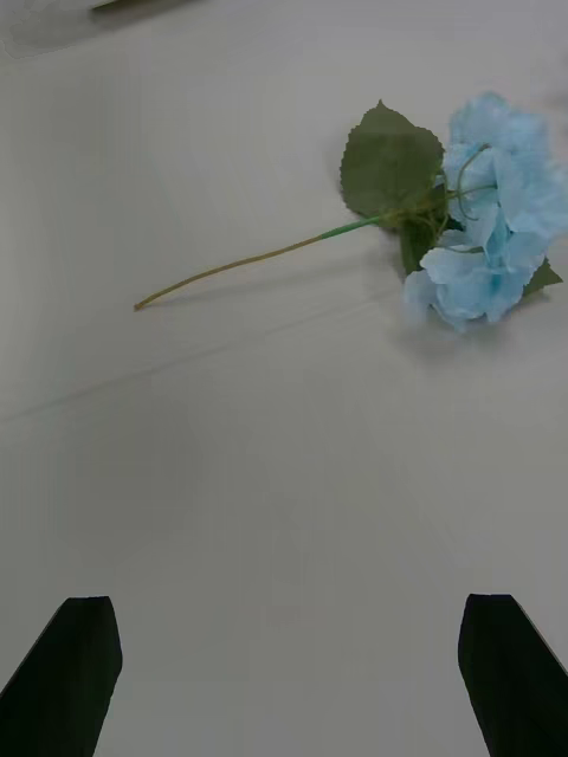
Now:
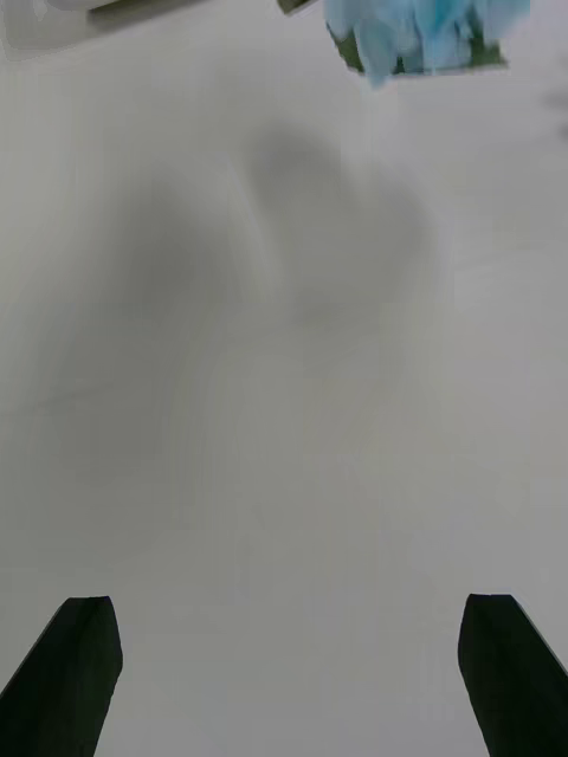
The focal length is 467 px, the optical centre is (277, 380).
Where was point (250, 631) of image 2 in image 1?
[249, 632]
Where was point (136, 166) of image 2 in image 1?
[138, 165]
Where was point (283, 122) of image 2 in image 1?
[285, 122]
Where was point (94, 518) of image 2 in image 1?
[94, 518]
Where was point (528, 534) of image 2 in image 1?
[528, 537]
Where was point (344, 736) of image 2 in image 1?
[344, 738]
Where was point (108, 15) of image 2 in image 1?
[110, 14]
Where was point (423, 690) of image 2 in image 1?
[422, 692]
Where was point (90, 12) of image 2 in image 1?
[93, 10]
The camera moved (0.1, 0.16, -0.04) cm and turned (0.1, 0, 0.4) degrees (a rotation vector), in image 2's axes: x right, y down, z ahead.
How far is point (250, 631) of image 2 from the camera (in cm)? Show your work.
In image 1: (249, 632)
Lens distortion: small
Without the rotation = (249, 632) rotated by (-0.1, 0, -0.4) degrees = (251, 633)
Shift in y = 633 - 631 = 2 px, too small to triangulate
Estimated depth ≈ 26.7 cm
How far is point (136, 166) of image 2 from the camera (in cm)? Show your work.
In image 1: (138, 165)
Lens distortion: small
Without the rotation = (138, 165) rotated by (-0.1, 0, -0.4) degrees = (137, 167)
Shift in x = 137 - 136 = 1 px, too small to triangulate
Estimated depth ≈ 42.5 cm
